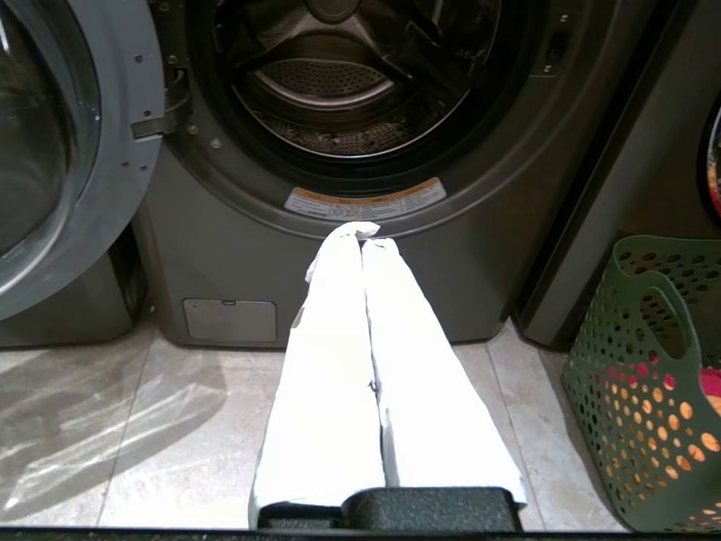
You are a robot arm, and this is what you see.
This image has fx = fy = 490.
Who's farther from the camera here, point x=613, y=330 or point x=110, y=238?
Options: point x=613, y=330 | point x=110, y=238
point x=613, y=330
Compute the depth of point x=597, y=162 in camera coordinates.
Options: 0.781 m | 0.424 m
0.781 m
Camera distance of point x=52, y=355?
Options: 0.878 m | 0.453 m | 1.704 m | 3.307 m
0.878 m
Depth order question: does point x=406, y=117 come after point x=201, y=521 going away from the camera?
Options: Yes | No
Yes
